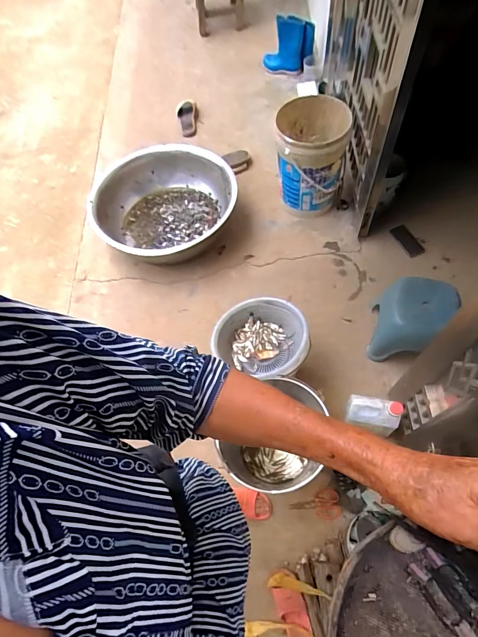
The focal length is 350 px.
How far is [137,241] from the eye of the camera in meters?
1.687

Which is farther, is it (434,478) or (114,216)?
(114,216)

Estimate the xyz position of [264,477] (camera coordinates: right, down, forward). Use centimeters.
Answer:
(8.9, 53.6, 107.4)

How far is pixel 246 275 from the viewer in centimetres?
157.5

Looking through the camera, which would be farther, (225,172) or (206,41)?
(206,41)

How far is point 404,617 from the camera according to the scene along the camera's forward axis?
0.185 m

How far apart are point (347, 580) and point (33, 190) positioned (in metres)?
2.221

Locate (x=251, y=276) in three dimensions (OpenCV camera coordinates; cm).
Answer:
(6.6, -15.9, 156.7)

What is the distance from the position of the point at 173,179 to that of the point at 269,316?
92.3 centimetres

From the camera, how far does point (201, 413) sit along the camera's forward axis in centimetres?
29.9

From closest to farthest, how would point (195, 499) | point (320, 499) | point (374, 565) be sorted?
point (374, 565)
point (195, 499)
point (320, 499)

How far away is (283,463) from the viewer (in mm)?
1086

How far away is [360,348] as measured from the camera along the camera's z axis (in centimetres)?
131.6

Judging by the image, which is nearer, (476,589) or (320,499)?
(476,589)

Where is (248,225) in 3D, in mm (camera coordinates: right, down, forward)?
(58, -397, 1693)

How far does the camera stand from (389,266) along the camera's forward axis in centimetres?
156.3

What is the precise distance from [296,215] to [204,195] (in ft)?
1.444

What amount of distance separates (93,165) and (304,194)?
3.517ft

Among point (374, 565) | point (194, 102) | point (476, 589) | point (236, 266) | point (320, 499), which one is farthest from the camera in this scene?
point (194, 102)

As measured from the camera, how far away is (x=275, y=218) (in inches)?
67.11

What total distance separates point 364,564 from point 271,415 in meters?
0.127

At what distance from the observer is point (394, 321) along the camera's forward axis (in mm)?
1187

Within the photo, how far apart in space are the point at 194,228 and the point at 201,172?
0.249 m
